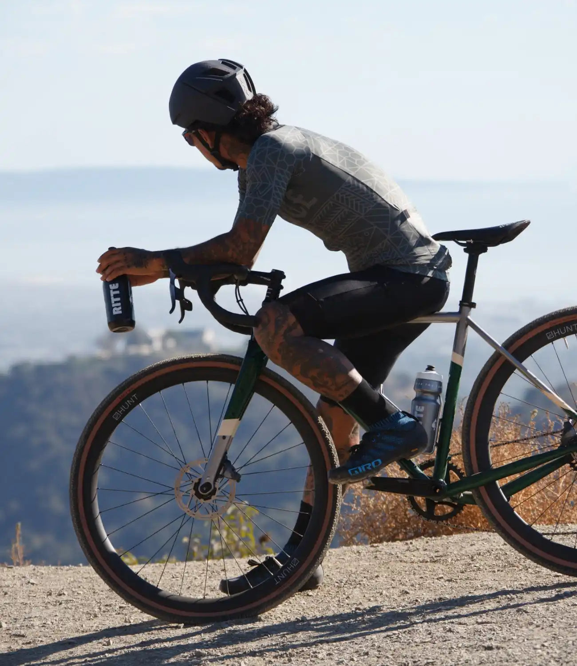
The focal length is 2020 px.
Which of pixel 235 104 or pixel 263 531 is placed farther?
pixel 263 531

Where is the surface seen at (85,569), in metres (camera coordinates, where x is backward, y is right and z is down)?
(-12.30, -1.23, 1.44)

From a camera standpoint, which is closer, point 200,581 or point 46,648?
point 46,648

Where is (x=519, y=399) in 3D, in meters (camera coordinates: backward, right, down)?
(-9.27, 1.06, 0.30)

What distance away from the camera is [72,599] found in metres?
10.4

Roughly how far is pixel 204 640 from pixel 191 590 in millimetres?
2395

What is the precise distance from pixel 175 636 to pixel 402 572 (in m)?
2.47

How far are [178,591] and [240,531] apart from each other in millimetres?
6707

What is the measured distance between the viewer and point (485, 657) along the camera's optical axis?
6695 millimetres

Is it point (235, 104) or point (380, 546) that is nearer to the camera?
point (235, 104)

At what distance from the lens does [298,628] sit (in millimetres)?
8023

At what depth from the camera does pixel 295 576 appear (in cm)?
834

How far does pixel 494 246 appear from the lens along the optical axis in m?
8.31

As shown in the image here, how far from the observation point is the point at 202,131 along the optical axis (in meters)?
8.29

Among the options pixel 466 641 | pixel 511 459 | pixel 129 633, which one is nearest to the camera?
pixel 466 641

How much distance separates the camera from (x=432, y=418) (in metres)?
8.47

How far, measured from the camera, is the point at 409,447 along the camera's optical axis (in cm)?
795

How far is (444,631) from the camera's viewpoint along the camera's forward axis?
24.4ft

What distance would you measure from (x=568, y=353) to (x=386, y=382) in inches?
33.0

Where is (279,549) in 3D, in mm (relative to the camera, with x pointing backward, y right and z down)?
(-9297, -42, 996)

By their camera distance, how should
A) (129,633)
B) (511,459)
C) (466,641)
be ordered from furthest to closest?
1. (511,459)
2. (129,633)
3. (466,641)

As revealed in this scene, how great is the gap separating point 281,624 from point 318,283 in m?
1.41

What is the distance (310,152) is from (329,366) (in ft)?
2.80
